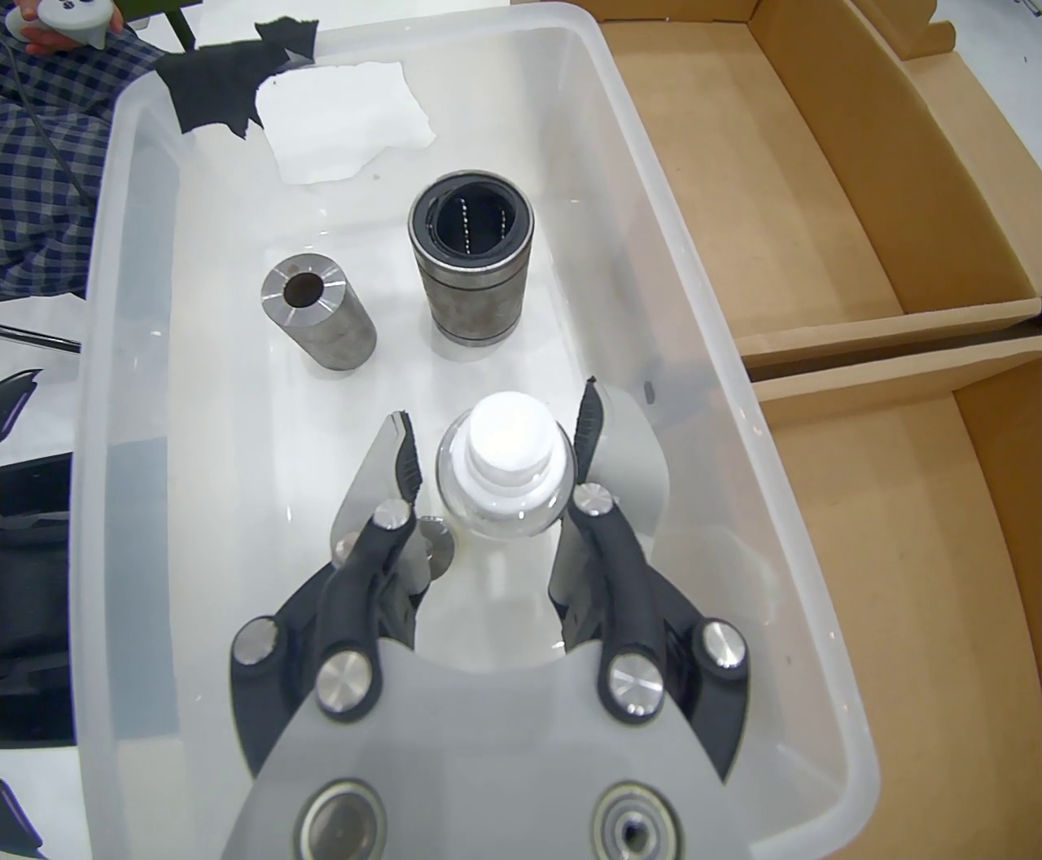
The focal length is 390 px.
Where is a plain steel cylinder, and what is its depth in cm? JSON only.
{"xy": [317, 313], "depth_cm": 16.8}
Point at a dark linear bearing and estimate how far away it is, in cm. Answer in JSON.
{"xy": [472, 262], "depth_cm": 15.3}
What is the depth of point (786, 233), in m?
0.24
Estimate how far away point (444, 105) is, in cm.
18.0
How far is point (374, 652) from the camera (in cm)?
6.1
